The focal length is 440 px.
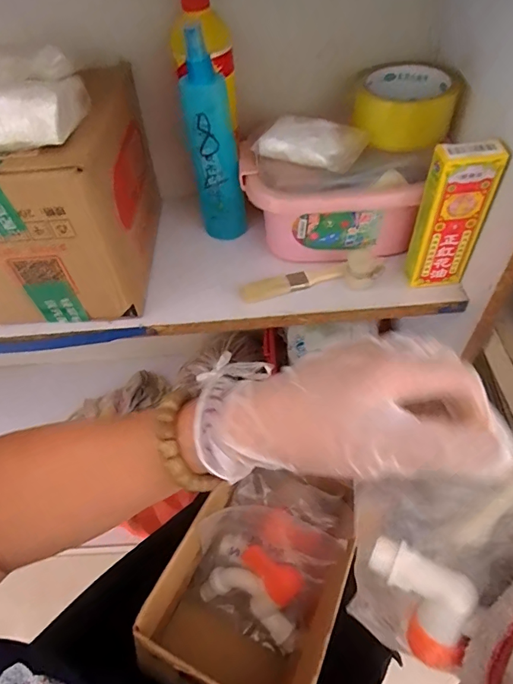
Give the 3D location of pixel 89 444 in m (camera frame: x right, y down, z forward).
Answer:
(-0.094, 0.058, 0.248)

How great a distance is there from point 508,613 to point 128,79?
509 mm

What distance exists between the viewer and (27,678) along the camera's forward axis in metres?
0.198

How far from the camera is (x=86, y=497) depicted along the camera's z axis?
0.252 meters

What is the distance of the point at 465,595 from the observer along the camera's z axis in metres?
0.222

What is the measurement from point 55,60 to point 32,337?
0.806 feet

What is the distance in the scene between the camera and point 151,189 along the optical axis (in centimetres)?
49.3

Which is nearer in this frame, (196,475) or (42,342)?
(196,475)

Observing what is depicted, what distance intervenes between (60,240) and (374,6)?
0.404 meters

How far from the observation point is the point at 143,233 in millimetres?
458

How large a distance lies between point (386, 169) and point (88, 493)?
376mm

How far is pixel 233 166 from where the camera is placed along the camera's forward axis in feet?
1.497

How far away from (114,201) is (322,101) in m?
0.305

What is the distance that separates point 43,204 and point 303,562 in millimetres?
356

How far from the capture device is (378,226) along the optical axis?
1.470 ft

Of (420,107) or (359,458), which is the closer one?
(359,458)

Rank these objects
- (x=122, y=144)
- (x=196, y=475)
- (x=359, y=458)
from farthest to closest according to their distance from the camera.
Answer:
(x=122, y=144), (x=196, y=475), (x=359, y=458)

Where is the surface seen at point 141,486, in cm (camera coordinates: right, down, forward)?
(-6.8, 8.5, 25.7)

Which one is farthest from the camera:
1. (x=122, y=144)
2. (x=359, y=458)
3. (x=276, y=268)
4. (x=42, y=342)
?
(x=276, y=268)

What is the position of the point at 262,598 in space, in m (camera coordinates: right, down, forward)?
(0.005, 0.225, 0.386)

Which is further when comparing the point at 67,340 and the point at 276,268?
the point at 276,268

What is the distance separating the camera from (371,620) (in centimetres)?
26.9

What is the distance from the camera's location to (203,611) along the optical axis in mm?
411
